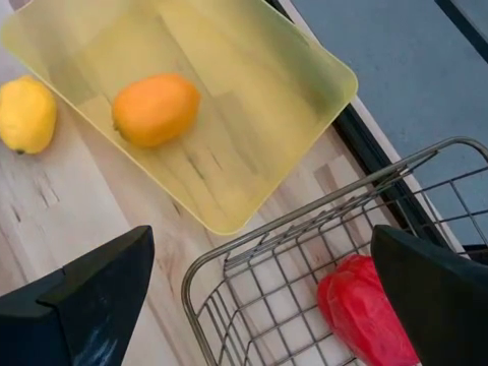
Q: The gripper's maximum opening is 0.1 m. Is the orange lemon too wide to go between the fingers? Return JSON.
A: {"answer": false}
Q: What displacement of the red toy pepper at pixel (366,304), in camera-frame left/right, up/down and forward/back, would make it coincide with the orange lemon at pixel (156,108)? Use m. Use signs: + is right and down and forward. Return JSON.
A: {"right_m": -0.162, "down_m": -0.152, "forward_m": 0.036}
